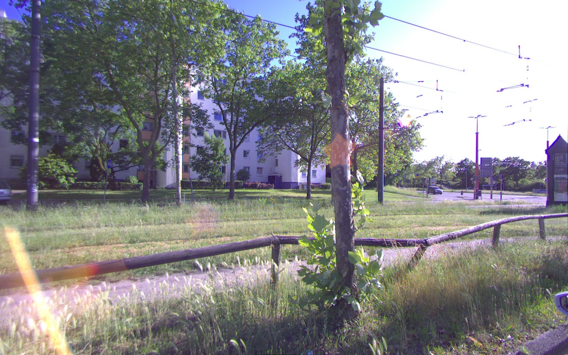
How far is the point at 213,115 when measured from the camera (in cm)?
5135

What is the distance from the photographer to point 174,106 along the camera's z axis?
13325mm

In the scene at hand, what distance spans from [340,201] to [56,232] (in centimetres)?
695

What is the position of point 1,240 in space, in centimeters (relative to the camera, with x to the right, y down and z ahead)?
(-574, 117, 586)

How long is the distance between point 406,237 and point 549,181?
22359mm

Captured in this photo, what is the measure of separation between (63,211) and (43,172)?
25.8 m

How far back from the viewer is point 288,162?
50.1m

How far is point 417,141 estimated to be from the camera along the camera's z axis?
30.9 metres

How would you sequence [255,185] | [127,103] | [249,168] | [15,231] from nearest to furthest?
1. [15,231]
2. [127,103]
3. [255,185]
4. [249,168]

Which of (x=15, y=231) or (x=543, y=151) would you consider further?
(x=543, y=151)

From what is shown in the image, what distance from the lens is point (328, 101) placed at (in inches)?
108

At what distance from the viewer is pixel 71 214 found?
9.45 meters

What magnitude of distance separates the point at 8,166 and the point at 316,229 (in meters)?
40.0

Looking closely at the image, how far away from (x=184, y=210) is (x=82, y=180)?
28428 millimetres

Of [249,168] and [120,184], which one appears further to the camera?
[249,168]

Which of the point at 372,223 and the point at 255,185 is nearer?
the point at 372,223

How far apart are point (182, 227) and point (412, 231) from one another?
6.19 meters

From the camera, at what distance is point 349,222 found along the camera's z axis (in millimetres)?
9646

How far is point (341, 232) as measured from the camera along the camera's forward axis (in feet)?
26.3

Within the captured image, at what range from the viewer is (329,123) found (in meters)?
2.79

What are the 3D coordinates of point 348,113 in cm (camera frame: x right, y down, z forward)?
(56, -58, 265)

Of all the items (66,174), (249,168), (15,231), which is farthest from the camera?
(249,168)

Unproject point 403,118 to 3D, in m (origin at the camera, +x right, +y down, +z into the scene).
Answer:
(12.38, -6.24, 30.69)
